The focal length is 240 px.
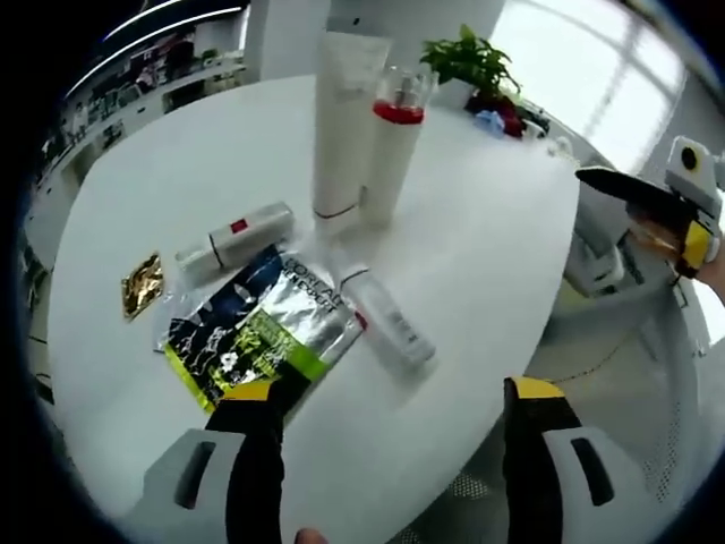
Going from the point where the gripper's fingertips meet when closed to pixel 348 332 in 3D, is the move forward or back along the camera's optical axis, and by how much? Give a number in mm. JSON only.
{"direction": "forward", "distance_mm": 60}

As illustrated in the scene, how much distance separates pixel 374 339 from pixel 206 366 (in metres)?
0.140

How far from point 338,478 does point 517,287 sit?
265 mm

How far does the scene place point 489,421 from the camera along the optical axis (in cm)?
16.5

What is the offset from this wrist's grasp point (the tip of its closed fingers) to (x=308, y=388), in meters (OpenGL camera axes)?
(-0.053, -0.028, -0.031)

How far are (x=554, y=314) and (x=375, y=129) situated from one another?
28.8 centimetres

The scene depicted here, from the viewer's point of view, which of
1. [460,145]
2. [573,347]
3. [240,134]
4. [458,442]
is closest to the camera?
[458,442]

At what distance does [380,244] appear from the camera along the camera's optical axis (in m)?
0.245

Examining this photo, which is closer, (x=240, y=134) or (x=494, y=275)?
(x=494, y=275)

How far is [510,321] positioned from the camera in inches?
8.88

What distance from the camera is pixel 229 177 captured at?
0.857 ft

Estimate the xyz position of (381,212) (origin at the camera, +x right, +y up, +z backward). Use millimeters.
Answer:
(-4, 70, -243)

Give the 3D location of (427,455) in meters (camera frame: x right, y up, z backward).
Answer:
(0.032, -0.131, -0.143)

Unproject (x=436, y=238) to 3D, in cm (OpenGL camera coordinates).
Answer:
(5.9, 4.7, -26.8)

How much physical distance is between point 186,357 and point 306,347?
108 mm

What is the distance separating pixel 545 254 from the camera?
310 mm

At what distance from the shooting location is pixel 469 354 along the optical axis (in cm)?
19.7

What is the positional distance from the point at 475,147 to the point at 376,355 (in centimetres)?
53.5

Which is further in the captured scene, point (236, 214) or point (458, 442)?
point (236, 214)

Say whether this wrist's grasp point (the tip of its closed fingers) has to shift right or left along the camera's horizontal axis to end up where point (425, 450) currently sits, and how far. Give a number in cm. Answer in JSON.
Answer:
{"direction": "right", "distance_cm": 3.2}

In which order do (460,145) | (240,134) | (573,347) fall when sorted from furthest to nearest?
(460,145) > (240,134) > (573,347)

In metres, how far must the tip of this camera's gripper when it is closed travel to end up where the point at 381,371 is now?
0.054

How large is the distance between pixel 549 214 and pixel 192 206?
24.01 inches

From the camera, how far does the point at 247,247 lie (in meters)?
0.192

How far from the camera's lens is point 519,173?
0.472m

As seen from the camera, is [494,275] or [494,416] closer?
[494,416]

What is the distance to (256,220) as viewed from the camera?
19.4cm
